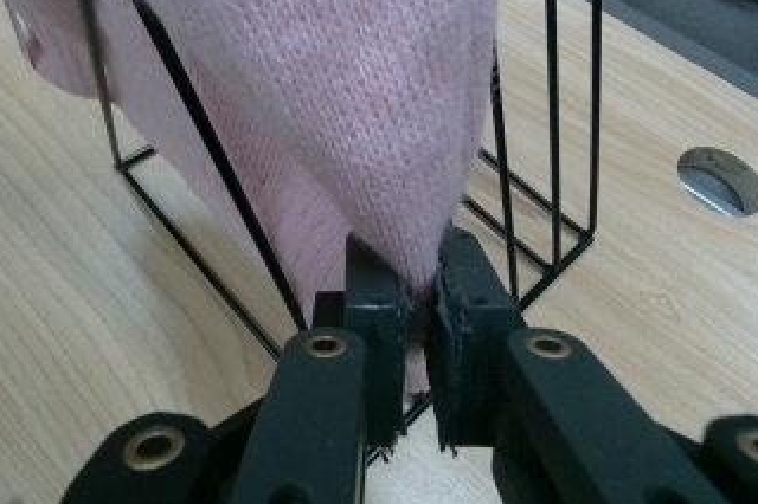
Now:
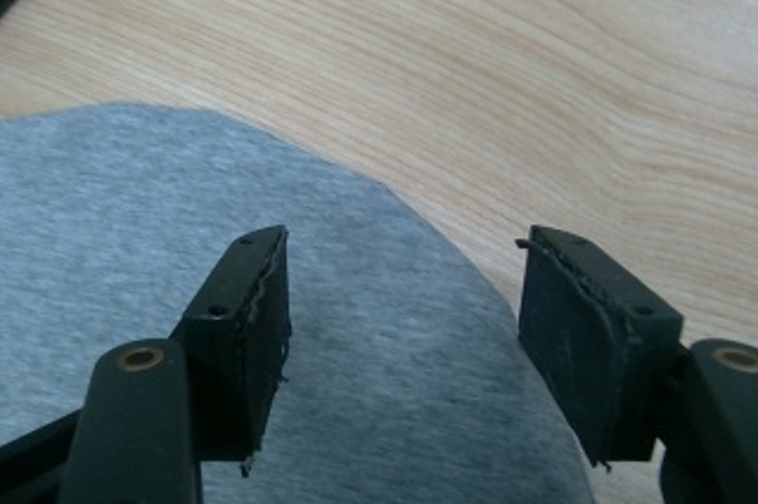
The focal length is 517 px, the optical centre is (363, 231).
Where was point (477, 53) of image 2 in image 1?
out of view
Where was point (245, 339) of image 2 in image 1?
on the gripper
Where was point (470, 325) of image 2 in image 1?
out of view
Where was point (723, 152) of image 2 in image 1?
out of view
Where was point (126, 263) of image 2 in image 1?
out of view
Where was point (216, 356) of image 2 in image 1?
on the gripper
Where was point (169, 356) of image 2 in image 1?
on the gripper
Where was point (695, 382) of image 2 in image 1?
on the gripper
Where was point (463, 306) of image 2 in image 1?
out of view
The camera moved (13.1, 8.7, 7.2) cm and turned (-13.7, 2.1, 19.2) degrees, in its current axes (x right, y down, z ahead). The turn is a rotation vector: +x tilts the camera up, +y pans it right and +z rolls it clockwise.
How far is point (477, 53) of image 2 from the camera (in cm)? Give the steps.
In image 1: out of view, so can't triangulate
Depth by eye: about 14.2 cm
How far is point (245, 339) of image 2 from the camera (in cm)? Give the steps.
In image 1: it moves with the camera, so can't triangulate
Depth by eye: about 7.0 cm
